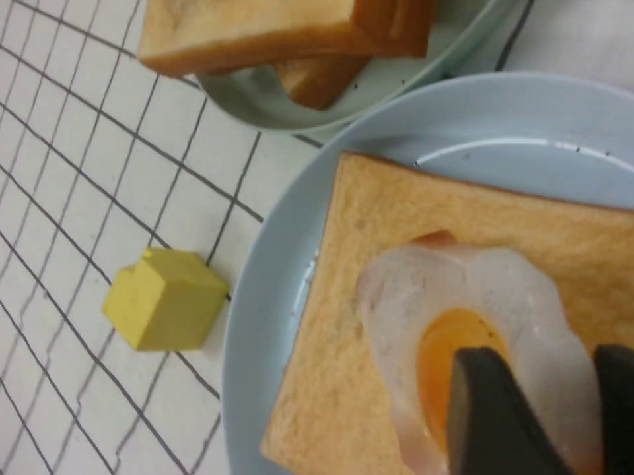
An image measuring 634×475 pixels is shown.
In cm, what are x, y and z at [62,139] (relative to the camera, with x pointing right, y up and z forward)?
(-16.9, 6.5, 39.8)

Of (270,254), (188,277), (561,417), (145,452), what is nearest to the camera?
(561,417)

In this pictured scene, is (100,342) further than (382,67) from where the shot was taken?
Yes

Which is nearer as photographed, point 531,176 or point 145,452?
point 531,176

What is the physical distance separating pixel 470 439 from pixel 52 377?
0.342 meters

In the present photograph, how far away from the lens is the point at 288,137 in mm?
257

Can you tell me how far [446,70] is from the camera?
20.1cm

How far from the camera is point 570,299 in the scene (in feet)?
0.506

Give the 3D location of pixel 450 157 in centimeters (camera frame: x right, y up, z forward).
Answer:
(4.4, 2.7, 20.1)

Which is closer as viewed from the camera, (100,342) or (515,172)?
(515,172)

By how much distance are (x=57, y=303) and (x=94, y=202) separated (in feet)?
0.227

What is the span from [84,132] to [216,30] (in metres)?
0.198

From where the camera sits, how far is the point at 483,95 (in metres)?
0.182

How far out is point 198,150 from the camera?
29.8 centimetres

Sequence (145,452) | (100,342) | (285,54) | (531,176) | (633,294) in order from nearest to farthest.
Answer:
(633,294)
(531,176)
(285,54)
(145,452)
(100,342)

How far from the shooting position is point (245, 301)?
237 millimetres

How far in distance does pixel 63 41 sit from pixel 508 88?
0.347m

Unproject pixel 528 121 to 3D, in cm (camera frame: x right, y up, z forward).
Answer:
(6.2, 3.5, 18.0)

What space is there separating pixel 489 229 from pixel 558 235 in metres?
0.019

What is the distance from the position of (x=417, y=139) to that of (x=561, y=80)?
53 mm

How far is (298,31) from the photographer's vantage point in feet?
0.612

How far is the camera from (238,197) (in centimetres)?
27.4

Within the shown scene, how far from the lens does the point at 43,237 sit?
0.398 m
